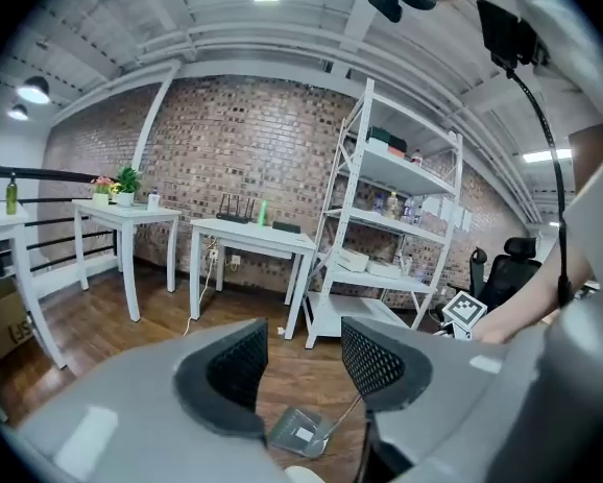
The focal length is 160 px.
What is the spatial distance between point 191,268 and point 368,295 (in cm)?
179.2

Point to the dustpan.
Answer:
[304,431]

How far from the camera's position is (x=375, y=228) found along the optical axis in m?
1.607

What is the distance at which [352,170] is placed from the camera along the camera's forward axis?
866mm

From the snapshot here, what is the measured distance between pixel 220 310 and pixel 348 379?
1.129 metres

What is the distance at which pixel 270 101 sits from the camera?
1.306m

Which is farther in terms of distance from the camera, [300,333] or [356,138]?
[356,138]

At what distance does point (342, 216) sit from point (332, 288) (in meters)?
0.991

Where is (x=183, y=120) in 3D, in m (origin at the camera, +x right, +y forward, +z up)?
(-1.308, 1.245, 1.333)

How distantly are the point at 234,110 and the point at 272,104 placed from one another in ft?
1.325

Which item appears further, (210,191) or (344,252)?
(210,191)

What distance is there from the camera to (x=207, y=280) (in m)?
1.378

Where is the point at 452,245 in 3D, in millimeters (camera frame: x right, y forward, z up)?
(2188, 1751, -53)

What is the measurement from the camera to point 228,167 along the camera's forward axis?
4.564ft

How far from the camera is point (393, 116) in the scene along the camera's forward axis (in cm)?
91.1

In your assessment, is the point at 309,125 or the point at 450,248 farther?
the point at 450,248

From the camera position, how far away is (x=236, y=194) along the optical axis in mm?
1440

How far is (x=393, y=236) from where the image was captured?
1.641 metres
